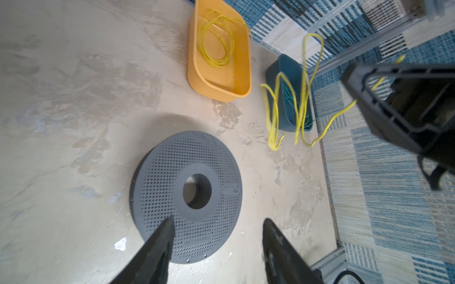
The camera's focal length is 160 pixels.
<question>Give me the range from the camera to the grey spool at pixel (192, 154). Report lengths in centimetres. Just the number.</question>
<answer>28.2</answer>
<question>Which direction and how far sideways to align the fingertips with the grey spool, in centimetres?</question>
<answer>left 4.4</answer>
